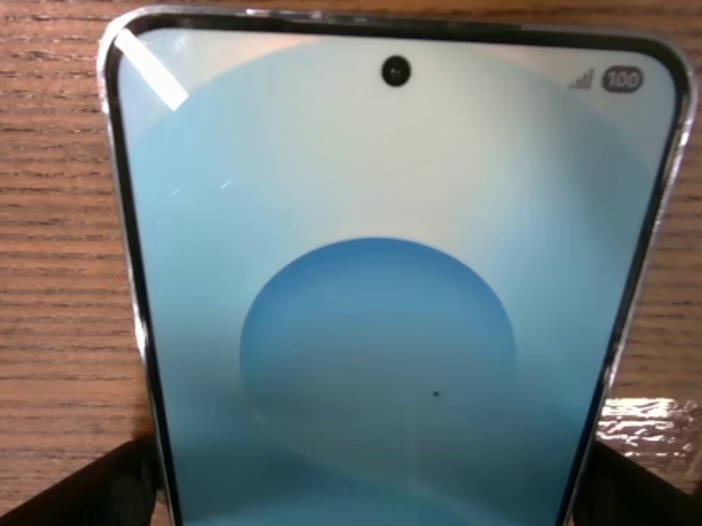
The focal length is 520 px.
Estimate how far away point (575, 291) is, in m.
0.072
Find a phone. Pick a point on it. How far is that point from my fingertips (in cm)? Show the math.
Where the fingertips would meet: at (362, 469), depth ≈ 9.5 cm
Phone: at (393, 176), depth ≈ 6.5 cm
Forward = object depth − fingertip depth = 6.5 − 9.5 = -3.0 cm
Right of the fingertips ≈ 0.4 cm
Down from the fingertips ≈ -4.7 cm
Straight-line distance = √(forward² + right² + down²) = √((-3.0)² + 0.4² + (-4.7)²) = 5.6 cm
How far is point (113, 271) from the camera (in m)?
0.080
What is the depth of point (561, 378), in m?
0.078
